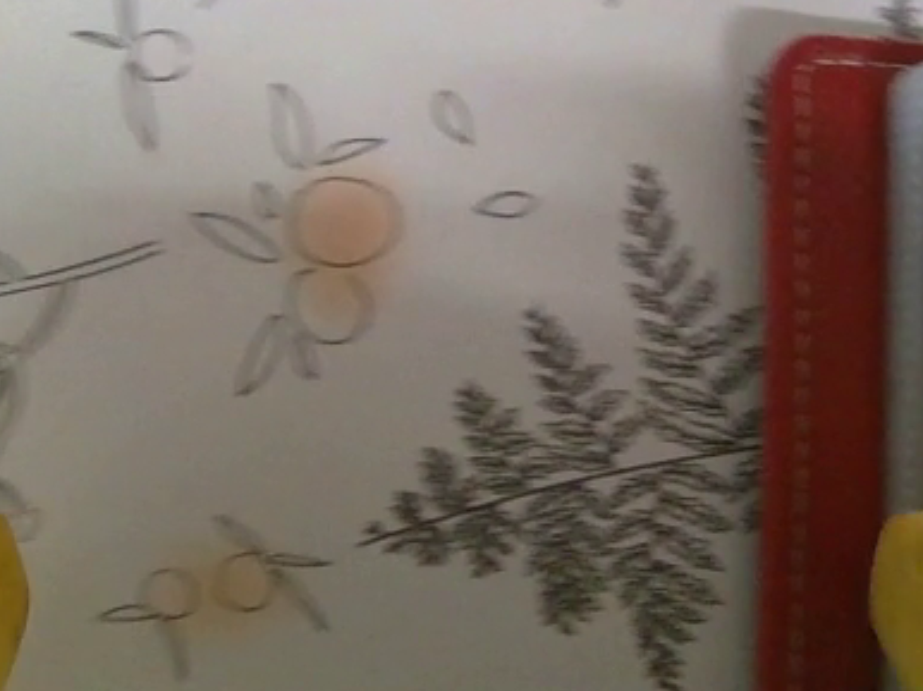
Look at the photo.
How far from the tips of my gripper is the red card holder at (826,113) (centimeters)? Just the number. 6.3
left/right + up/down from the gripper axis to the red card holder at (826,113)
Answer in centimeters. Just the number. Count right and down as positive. (4.0, -3.4)
